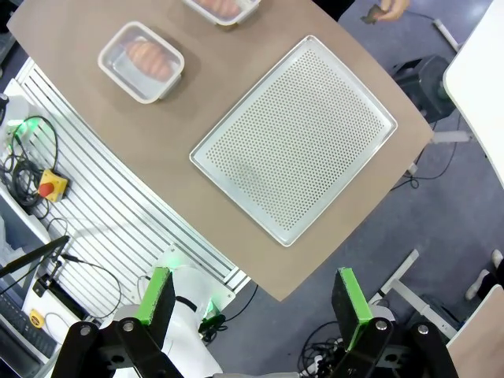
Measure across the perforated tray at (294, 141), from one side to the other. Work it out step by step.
Real span ≈ 30.8 cm
Edges: (247, 93), (345, 185)
Span in pixels = sqrt((345 - 247)^2 + (185 - 93)^2) = 134 px
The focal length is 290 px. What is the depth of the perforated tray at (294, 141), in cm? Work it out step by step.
Distance = focal length * real span / span in pixels = 290 * 30.8 / 134 = 66.7 cm
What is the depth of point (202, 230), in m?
0.641
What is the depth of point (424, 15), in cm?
143.5
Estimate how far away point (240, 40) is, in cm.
59.1
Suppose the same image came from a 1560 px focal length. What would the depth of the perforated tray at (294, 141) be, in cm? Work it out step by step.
Distance = focal length * real span / span in pixels = 1560 * 30.8 / 134 = 358.6 cm
